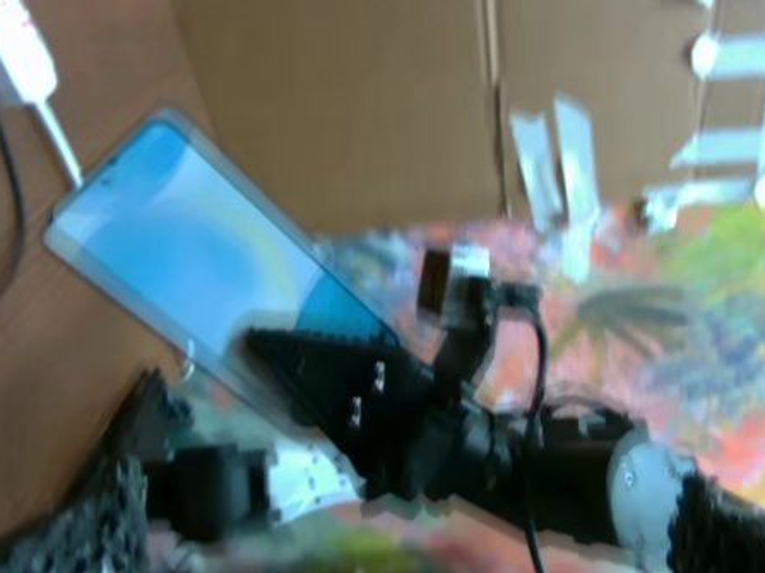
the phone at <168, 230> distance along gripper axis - 0.166 m
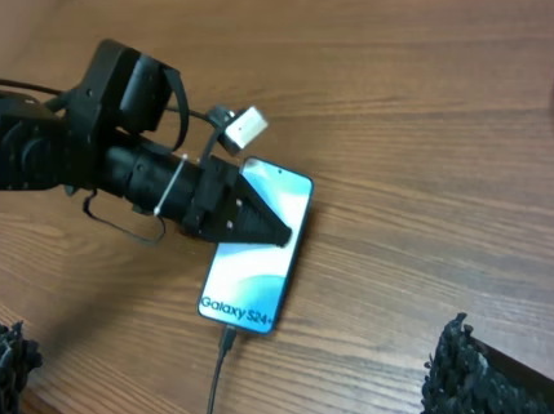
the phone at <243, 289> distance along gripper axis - 0.247 m
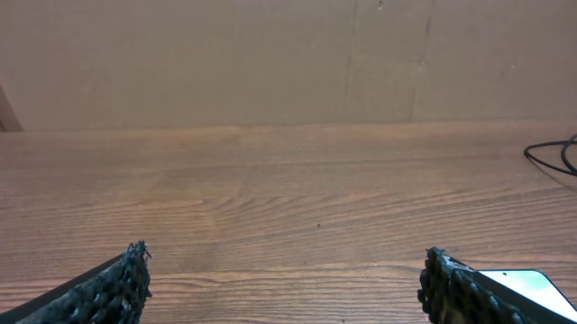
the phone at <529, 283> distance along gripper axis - 0.125 m
